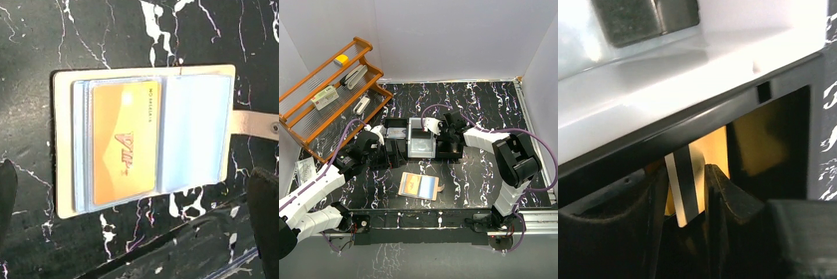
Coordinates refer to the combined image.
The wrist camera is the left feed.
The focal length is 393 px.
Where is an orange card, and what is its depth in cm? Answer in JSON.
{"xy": [124, 142], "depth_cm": 28.0}
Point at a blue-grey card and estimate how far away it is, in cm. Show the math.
Pixel: (194, 130)
Opposite edges: (192, 186), (198, 75)
Apparent size = sqrt((198 - 192)**2 + (186 - 75)**2) = 111 px
Real size ~ 9.3 cm
Distance = focal length * real size / apparent size = 393 * 9.3 / 111 = 32.9 cm
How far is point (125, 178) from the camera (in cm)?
28.8
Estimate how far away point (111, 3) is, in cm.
26.4
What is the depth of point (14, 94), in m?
0.244
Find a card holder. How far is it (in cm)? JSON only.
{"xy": [67, 142], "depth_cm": 26.2}
